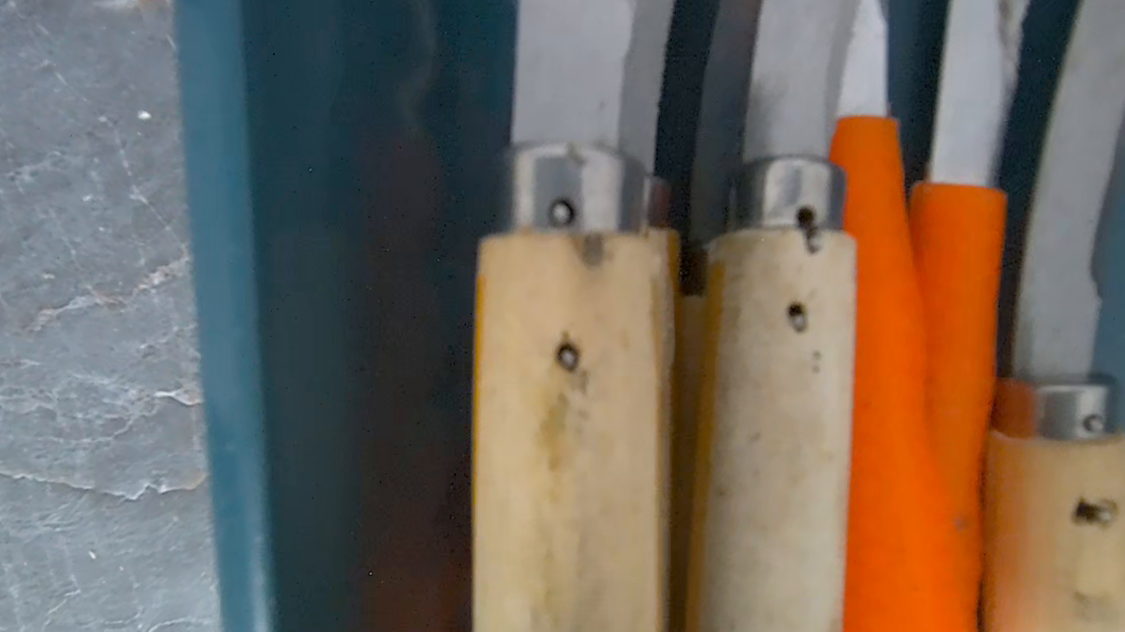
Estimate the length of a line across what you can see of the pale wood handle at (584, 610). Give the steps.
Physical size ≈ 2.1 cm
Edges: (474, 608), (663, 613)
Size in pixels = √((663 − 474)² + (613 − 608)²) = 189 px
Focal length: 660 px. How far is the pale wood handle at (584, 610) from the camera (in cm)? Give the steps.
Distance from the camera = focal length × physical size / size in pixels = 660 × 2.1 / 189 = 7.3 cm
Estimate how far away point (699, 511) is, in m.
0.09
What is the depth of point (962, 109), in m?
0.11
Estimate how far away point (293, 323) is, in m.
0.07
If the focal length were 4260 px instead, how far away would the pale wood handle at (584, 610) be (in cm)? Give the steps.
Distance from the camera = focal length × physical size / size in pixels = 4260 × 2.1 / 189 = 47.3 cm
